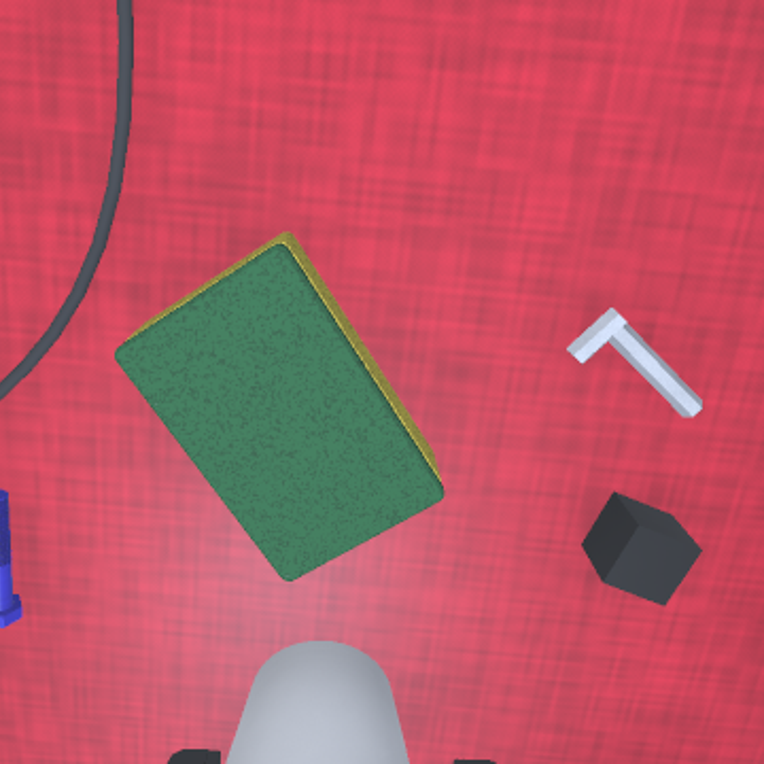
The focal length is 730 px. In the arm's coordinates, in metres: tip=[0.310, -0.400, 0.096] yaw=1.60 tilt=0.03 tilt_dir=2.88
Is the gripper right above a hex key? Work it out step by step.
Hex key: pixel (637, 357)
Going straight down, the gripper lands at: (340, 507)
Offset right in the picture ≈ 0.088 m
Offset up in the picture ≈ 0.039 m
Picture right, in the arm's axes = (cos(yaw), sin(yaw)) = (cos(1.60), sin(1.60)) = (-0.029, 1.000)
Picture up, in the arm's axes = (-sin(yaw), cos(yaw)) = (-1.000, -0.029)
Move = offset right × picture right + offset up × picture up = 0.088 × (-0.029, 1.000) + 0.039 × (-1.000, -0.029) = (-0.042, 0.087) m
Target = tip + move = (0.310, -0.400) + (-0.042, 0.087) = (0.268, -0.313) m
Distance to move = √((-0.042)² + 0.087²) = 0.097 m
Lined up (within 0.02 m)? 0.097 ≥ 0.02, so no
